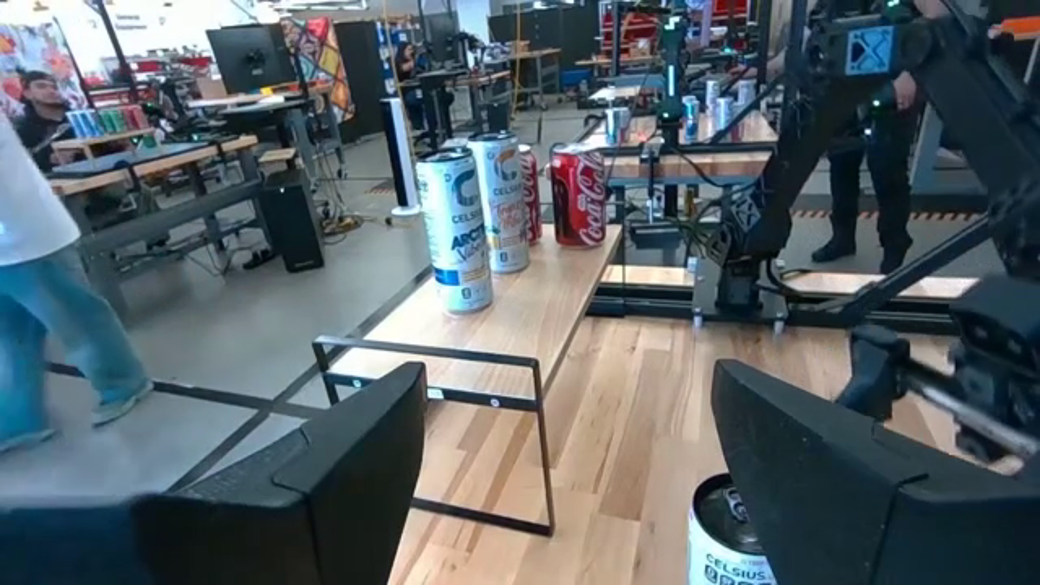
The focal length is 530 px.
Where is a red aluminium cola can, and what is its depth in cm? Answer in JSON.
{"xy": [579, 181], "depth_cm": 62.2}
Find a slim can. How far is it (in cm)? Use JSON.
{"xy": [446, 169], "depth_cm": 47.4}
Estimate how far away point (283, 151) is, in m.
3.80
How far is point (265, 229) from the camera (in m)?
3.80
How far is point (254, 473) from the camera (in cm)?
6.3
